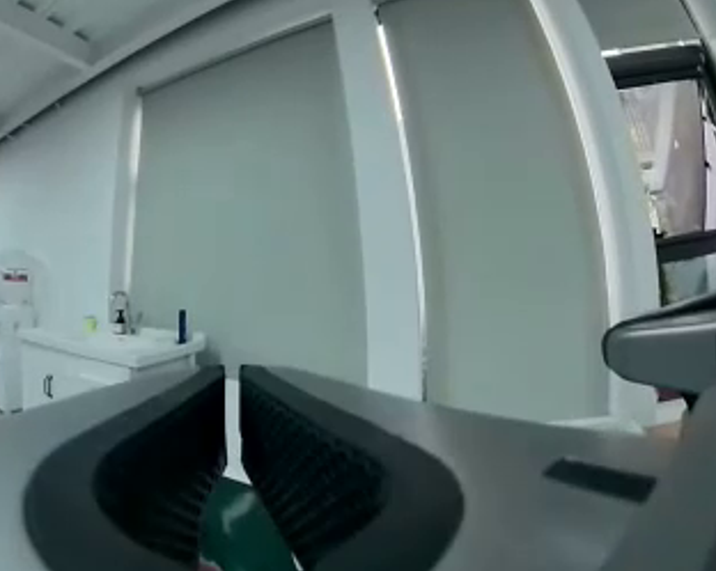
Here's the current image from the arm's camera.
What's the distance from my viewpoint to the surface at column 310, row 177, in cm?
168.6 cm.
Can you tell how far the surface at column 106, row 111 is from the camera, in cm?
184.3 cm.
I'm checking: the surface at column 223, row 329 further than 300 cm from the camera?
Nope.
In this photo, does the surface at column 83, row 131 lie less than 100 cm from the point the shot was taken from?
Nope.
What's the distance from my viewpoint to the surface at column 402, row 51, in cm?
157.1 cm.
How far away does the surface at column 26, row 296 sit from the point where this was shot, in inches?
77.2 in.
